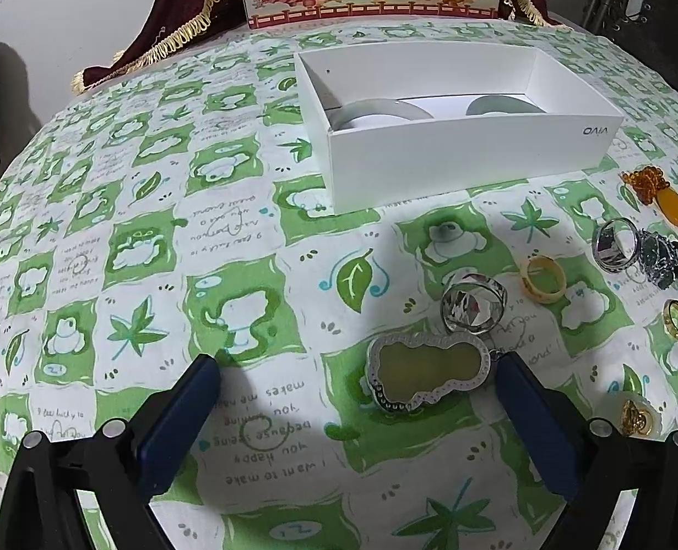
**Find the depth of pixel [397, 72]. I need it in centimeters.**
The z-distance from the camera to pixel [397, 72] is 18.9 centimetres.

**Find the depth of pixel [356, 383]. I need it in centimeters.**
The z-distance from the camera to pixel [356, 383] is 11.1 centimetres.

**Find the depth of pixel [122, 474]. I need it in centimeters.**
The z-distance from the camera to pixel [122, 474] is 5.2 centimetres.

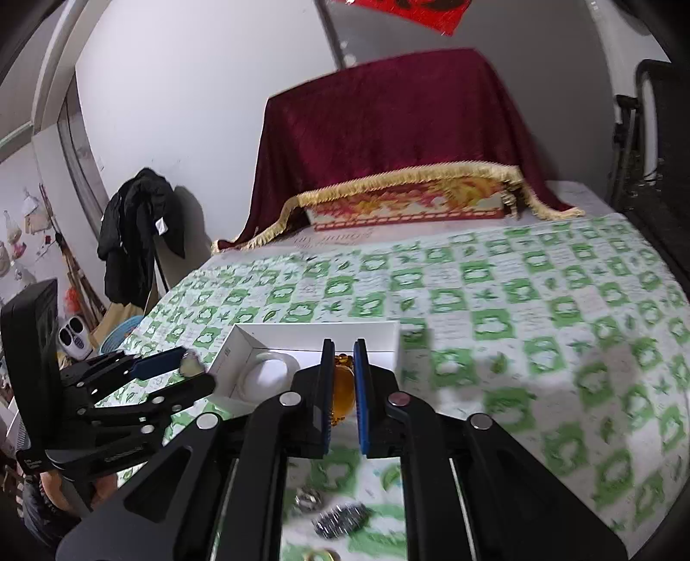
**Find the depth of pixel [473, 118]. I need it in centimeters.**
The z-distance from the camera to pixel [473, 118] is 32.0 centimetres.

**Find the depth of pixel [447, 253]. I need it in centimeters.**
The z-distance from the camera to pixel [447, 253] is 35.8 centimetres.

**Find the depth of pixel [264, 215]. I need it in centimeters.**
The z-distance from the camera to pixel [264, 215] is 56.4 centimetres.

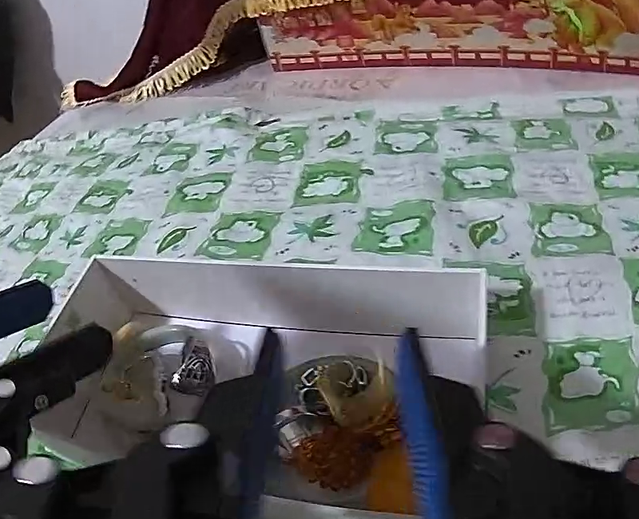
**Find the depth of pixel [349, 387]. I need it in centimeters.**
The z-distance from the camera to pixel [349, 387] is 18.6 centimetres.

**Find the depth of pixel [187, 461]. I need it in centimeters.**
The z-distance from the camera to pixel [187, 461] is 7.3 centimetres.

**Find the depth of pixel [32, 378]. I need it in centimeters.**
The z-distance from the camera to pixel [32, 378] is 12.9 centimetres.

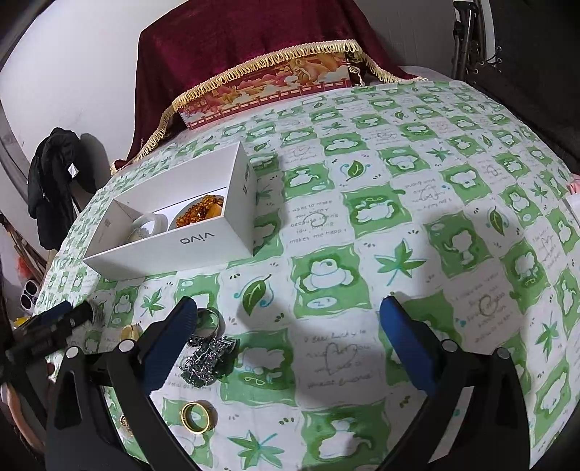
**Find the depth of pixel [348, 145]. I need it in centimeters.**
The z-distance from the camera to pixel [348, 145] is 21.0 centimetres.

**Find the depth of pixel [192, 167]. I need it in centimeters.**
The z-distance from the camera to pixel [192, 167] is 19.8 centimetres.

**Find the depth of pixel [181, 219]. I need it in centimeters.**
The z-distance from the camera to pixel [181, 219] is 17.9 centimetres.

